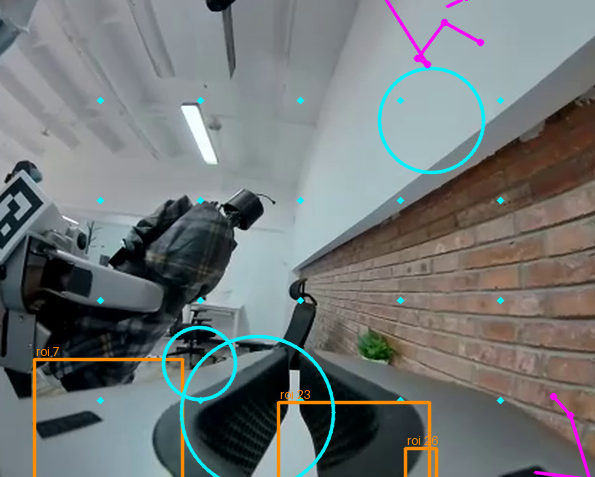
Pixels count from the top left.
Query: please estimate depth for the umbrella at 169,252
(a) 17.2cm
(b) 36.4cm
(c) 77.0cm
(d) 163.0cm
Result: (a)
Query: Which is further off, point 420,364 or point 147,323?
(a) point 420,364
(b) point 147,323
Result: (a)
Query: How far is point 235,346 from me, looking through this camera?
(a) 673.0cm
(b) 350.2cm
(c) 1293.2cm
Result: (b)
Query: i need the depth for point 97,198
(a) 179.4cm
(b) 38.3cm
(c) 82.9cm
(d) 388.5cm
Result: (d)
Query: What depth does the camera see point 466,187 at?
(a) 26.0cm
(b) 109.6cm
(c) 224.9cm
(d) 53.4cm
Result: (d)
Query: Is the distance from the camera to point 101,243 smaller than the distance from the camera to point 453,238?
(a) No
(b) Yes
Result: (a)
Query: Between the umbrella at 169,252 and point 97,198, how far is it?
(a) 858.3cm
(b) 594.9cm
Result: (b)
